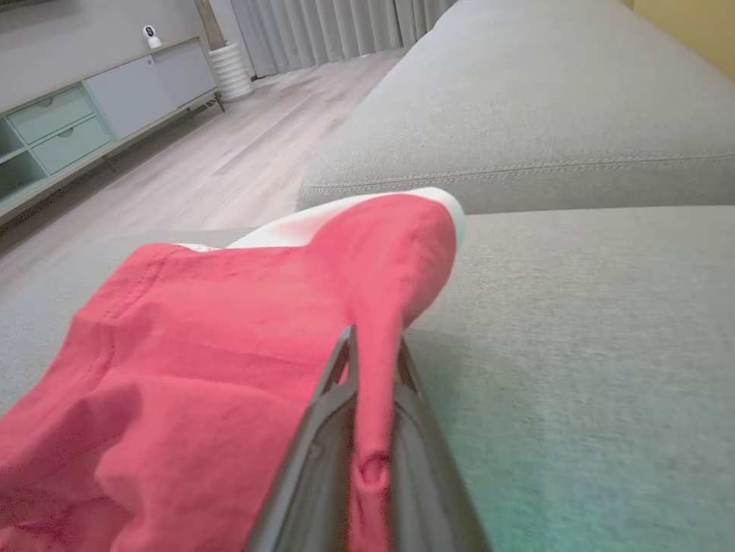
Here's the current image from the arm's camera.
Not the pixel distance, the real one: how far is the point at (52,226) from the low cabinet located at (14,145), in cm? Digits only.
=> 39.5
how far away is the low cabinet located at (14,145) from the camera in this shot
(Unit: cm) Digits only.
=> 171.6
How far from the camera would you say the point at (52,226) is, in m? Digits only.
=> 1.770
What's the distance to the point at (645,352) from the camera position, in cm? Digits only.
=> 14.5
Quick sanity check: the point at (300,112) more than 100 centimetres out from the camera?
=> yes
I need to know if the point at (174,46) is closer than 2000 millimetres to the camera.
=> no
